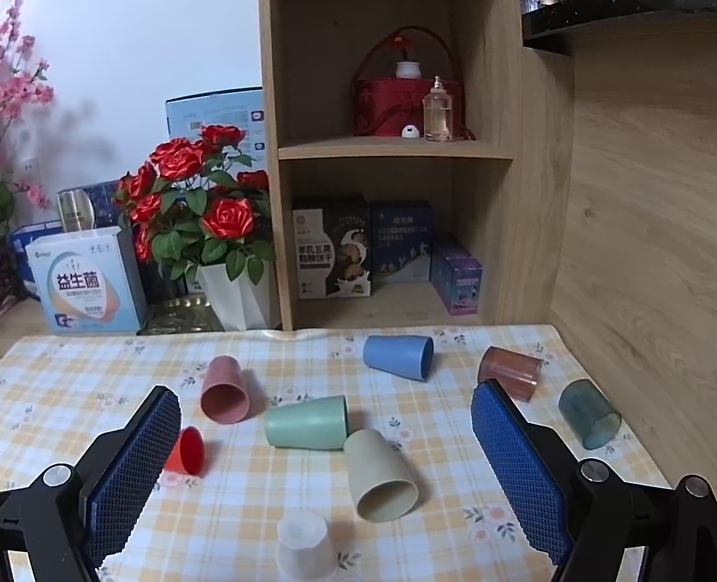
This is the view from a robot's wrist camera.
* **white cup position in the image:** x=305, y=544
* **can see the wooden shelf:** 1
* **checked tablecloth position in the image:** x=224, y=563
* **sensor-to-spot at pixel x=359, y=423 distance:** 56.8 cm
